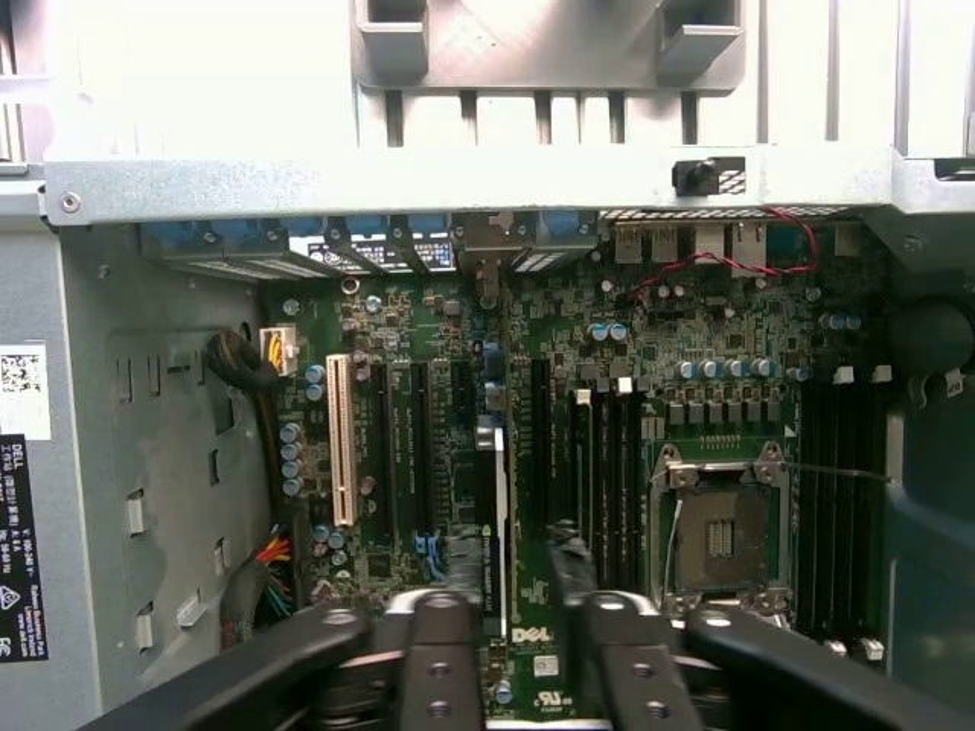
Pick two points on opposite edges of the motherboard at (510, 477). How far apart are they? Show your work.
True size ≈ 29.8 cm
Edges: (287, 496), (849, 450)
Size in pixels = √((849 - 287)² + (496 - 450)²) = 564 px
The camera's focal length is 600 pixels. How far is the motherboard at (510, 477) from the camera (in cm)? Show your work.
Distance = focal length · true size / size in pixels = 600 · 29.8 / 564 = 31.7 cm
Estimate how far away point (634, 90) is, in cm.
32.0
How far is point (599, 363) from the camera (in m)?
0.31
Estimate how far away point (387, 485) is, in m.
0.31
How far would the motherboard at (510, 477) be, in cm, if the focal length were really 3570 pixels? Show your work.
Distance = focal length · true size / size in pixels = 3570 · 29.8 / 564 = 188.6 cm
